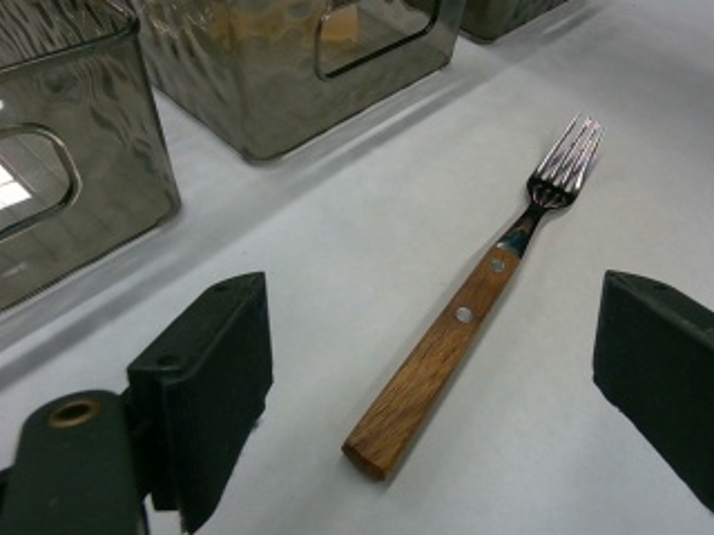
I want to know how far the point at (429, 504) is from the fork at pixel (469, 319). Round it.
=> 6 centimetres
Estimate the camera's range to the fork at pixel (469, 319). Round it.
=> 17 centimetres
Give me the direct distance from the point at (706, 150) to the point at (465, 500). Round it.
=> 25 centimetres
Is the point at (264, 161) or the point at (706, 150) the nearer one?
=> The point at (264, 161)
